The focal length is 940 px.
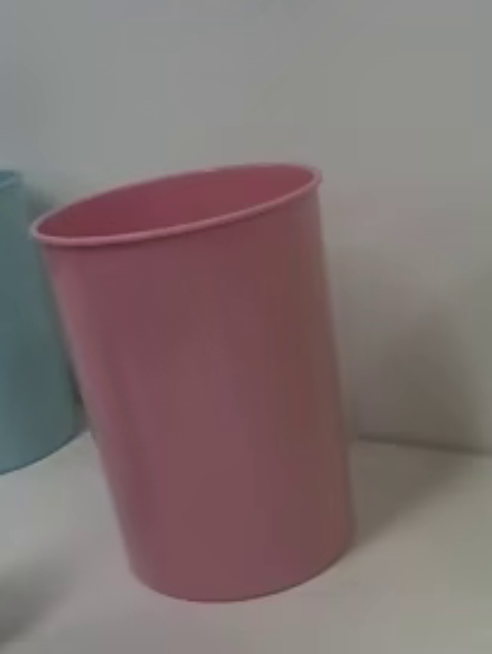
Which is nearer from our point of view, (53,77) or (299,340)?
(299,340)

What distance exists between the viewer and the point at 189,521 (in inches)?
20.35

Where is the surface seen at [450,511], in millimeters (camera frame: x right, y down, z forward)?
(128, 117, 589)

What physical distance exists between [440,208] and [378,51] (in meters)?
0.104

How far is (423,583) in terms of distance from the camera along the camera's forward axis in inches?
20.58

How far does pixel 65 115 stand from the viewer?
2.518 ft

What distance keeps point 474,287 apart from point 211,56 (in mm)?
241

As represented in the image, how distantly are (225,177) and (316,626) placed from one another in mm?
281

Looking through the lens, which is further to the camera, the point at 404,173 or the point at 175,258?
the point at 404,173

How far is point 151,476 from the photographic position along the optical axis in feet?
1.687

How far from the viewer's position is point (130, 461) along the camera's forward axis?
20.45 inches

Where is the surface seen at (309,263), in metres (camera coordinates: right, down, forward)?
(0.033, -0.032, 0.504)

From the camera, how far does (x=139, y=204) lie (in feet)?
1.983

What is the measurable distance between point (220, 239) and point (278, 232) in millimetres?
33

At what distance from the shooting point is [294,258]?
19.33 inches

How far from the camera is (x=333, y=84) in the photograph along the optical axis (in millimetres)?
630

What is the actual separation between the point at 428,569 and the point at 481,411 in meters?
0.151

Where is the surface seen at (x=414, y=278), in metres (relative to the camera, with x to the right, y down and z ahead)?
(0.112, -0.031, 0.645)

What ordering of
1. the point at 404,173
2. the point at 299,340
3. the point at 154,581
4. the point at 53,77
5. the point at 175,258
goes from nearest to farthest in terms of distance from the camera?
1. the point at 175,258
2. the point at 299,340
3. the point at 154,581
4. the point at 404,173
5. the point at 53,77

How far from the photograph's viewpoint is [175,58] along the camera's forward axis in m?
0.692

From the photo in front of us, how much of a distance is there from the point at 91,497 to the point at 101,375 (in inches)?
8.42

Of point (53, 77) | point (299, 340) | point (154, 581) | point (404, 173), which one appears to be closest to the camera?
point (299, 340)

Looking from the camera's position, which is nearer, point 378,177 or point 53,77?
point 378,177
